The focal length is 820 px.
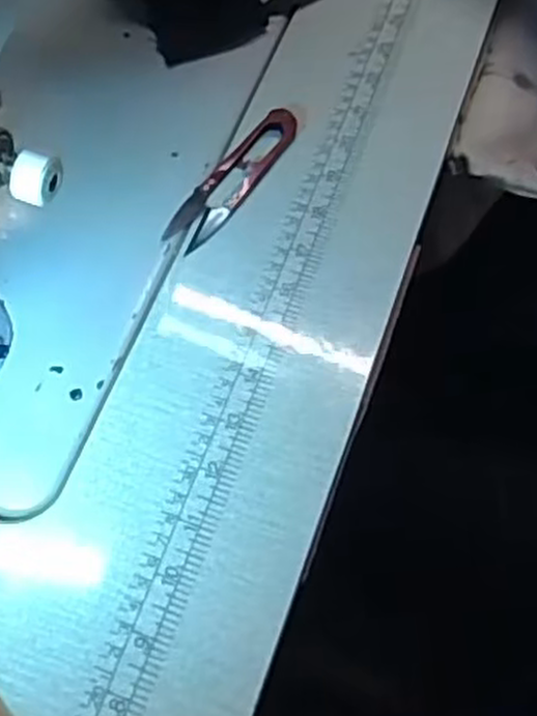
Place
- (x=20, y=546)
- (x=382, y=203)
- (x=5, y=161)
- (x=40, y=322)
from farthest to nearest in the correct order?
(x=382, y=203), (x=40, y=322), (x=20, y=546), (x=5, y=161)

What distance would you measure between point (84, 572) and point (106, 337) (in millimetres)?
114

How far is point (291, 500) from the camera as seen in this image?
374 millimetres

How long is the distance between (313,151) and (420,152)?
6.2 cm

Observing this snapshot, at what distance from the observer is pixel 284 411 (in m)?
0.392

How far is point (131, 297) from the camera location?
41.1cm

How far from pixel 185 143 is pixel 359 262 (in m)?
0.120

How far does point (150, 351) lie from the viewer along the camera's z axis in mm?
401

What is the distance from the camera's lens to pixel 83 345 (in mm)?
401

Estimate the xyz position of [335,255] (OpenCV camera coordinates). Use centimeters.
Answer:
(3.5, -5.4, 43.0)

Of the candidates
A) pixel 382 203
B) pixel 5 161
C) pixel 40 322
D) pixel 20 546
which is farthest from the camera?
pixel 382 203

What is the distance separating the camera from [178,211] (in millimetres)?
437

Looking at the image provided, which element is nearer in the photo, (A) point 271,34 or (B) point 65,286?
(B) point 65,286

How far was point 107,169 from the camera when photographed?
1.449 feet

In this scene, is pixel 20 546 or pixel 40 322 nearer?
pixel 20 546

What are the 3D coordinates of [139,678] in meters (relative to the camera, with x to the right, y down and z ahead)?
(-0.053, 0.132, 0.339)

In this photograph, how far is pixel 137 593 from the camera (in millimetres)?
353

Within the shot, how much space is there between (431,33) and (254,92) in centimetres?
12.2

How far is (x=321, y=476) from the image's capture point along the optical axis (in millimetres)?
380

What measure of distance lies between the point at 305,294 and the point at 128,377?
98 millimetres

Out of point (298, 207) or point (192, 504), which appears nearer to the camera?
point (192, 504)

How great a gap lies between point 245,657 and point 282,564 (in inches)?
1.64

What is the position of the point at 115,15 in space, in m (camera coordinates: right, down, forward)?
(-0.091, -0.203, 0.479)
